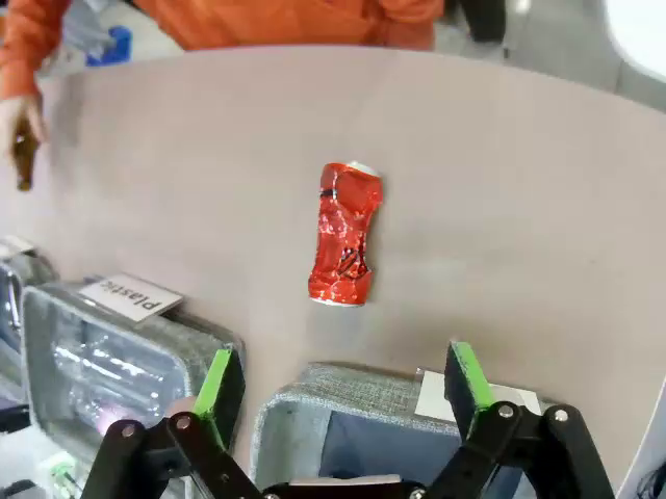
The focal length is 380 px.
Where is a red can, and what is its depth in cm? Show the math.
Location: (346, 234)
Endpoints: (337, 304), (355, 162)
Size in the image = √((355 − 337)² + (304 − 162)²) = 143 px
Actual size ≈ 12.4 cm
Distance = focal length × actual size ÷ size in the image = 380 × 12.4 ÷ 143 = 33.0 cm
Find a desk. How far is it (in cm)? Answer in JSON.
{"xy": [541, 208], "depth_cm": 30.9}
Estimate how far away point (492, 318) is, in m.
0.32
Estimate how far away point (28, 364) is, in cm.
37.0
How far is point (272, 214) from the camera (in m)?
0.38
